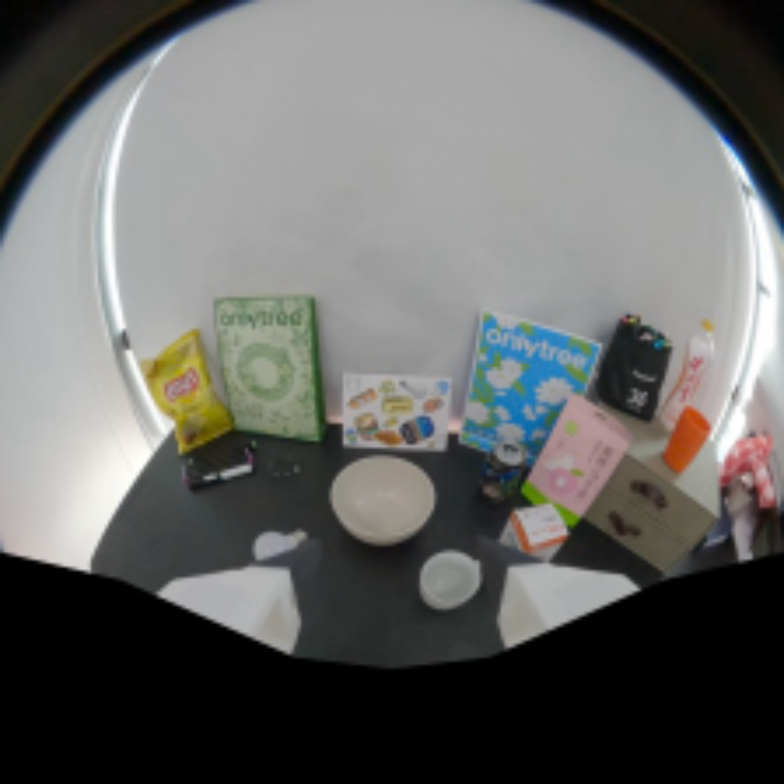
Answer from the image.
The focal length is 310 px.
In the photo, does the green box at pixel (267, 365) lie right or left of the black bag at pixel (635, 369)? left
Going from the yellow packet at pixel (187, 390) to the small white cup at pixel (449, 579), what are the camera-frame left/right, up/down and forward/back distances? right 48.8 cm, down 25.5 cm and back 16.5 cm
The picture card is staying where it is; to get the small white cup there, must it go farther from the camera or closer to it? farther
